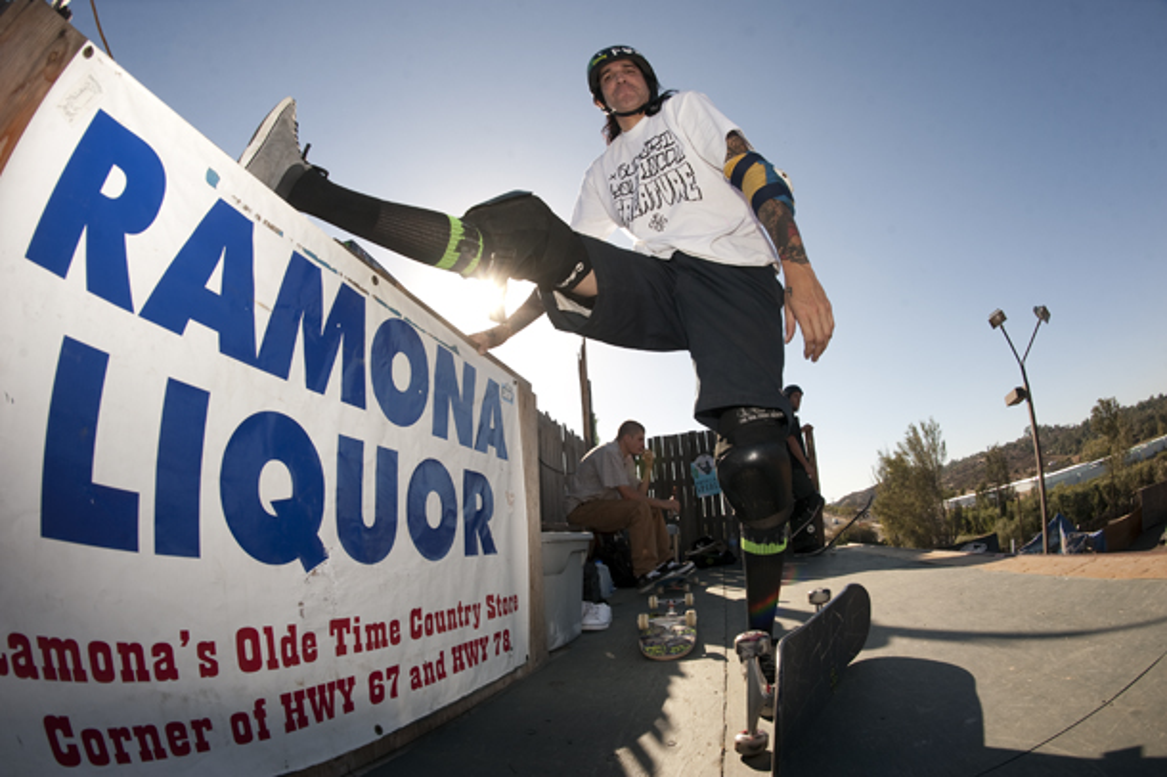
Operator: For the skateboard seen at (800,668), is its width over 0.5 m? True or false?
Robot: False.
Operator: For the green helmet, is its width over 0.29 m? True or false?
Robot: False.
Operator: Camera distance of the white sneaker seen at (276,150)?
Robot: Around 1.49 m.
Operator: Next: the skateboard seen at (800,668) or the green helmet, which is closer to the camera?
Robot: The skateboard.
